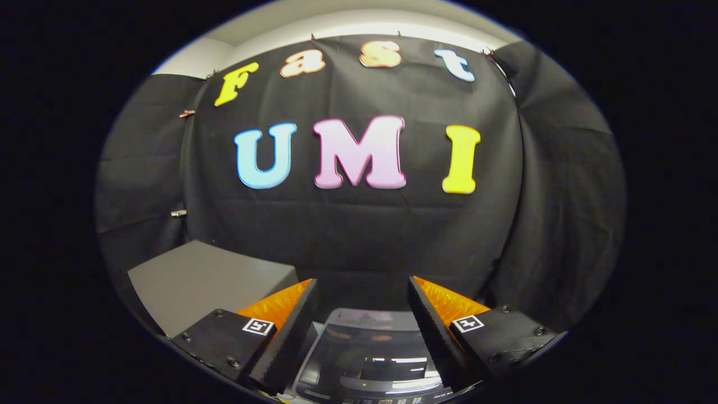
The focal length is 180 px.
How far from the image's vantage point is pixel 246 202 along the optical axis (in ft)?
2.344

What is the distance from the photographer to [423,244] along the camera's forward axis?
72.6cm

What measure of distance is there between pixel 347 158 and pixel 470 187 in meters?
0.516

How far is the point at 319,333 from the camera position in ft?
1.220

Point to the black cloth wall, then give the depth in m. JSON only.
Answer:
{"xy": [359, 224], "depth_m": 0.715}

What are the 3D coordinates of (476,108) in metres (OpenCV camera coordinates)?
(0.500, -0.514, 0.581)

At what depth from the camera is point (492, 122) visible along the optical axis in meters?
0.590

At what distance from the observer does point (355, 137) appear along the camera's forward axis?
0.642 meters

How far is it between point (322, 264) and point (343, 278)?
12.0 cm

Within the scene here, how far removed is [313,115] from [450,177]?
61.3 cm

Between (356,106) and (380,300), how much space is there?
0.994 metres

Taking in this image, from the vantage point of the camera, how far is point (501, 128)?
0.591m

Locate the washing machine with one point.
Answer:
[364, 359]

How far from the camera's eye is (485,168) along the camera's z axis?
64.1 cm

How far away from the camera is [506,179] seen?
0.643m

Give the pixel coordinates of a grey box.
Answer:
[207,278]

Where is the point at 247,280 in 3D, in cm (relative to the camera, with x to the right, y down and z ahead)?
(-21.9, 15.4, 27.0)
